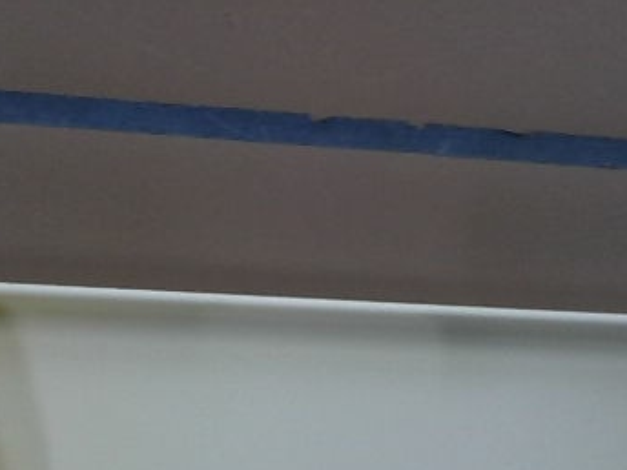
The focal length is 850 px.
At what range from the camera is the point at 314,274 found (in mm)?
261

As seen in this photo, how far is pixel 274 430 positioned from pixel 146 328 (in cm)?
4.9

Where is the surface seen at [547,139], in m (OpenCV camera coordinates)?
(0.075, -0.031, 0.270)

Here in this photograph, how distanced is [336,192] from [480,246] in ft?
0.159

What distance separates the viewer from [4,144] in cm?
25.4

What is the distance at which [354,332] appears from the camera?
0.259 m

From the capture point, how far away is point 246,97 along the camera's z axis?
0.262 metres

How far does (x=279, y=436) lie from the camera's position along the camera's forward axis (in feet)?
0.842

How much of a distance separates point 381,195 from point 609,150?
2.98 inches

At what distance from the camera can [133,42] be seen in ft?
0.850

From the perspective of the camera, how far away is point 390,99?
10.46 inches

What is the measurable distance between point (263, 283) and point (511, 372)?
81mm

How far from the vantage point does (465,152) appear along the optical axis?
267 mm

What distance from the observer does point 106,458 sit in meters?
0.251

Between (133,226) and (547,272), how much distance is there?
0.424 feet

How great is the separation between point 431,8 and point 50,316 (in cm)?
15.1

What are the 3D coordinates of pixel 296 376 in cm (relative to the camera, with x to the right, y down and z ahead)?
(-0.5, 4.3, 25.8)

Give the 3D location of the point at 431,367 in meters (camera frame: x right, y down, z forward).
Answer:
(0.036, 0.041, 0.262)

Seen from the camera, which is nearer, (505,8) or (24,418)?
(24,418)
